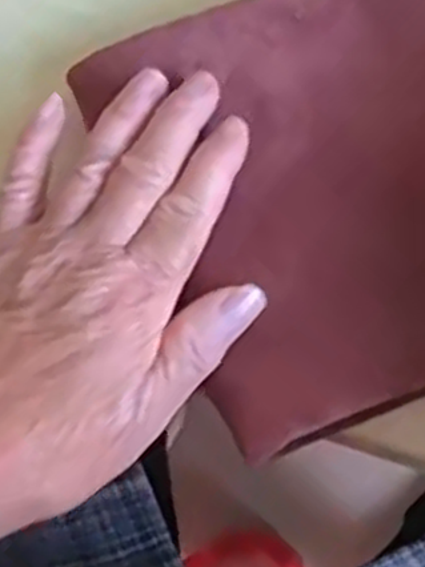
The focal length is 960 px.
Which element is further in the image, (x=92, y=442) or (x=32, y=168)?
(x=32, y=168)

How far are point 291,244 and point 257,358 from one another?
0.138 feet

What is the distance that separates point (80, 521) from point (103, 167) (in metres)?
0.26

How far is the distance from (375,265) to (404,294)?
14 millimetres

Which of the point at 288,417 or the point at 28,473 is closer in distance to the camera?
the point at 28,473

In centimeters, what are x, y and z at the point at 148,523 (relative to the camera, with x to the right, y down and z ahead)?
(-3.5, 13.0, 51.8)

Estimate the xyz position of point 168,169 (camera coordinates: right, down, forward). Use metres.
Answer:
(-0.015, -0.039, 0.326)

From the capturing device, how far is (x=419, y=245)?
1.082 feet

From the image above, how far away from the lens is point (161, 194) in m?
0.32

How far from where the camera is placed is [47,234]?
1.050 ft

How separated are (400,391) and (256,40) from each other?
14.5cm

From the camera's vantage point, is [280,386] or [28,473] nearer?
[28,473]

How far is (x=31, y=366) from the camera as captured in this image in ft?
0.98

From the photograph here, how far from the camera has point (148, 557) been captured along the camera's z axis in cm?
50.5

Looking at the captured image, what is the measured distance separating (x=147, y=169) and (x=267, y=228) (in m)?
0.05

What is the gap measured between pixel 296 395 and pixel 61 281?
87mm

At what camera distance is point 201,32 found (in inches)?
14.49

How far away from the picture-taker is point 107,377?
296 mm

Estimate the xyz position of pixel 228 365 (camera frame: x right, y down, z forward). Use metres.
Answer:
(0.005, 0.028, 0.322)

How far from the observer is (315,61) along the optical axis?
36.1 cm

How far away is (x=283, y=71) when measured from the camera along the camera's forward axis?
1.186 ft
